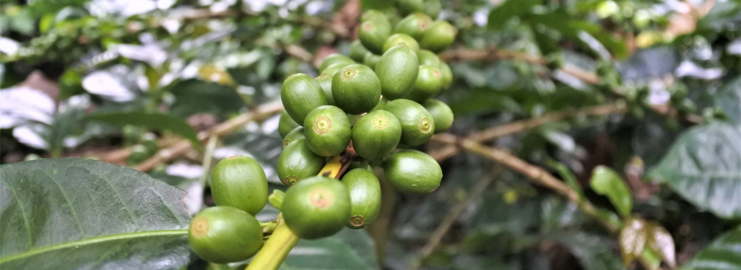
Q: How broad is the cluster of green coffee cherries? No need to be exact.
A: 4 cm
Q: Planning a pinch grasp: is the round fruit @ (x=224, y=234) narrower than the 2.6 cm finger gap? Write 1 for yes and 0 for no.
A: 1
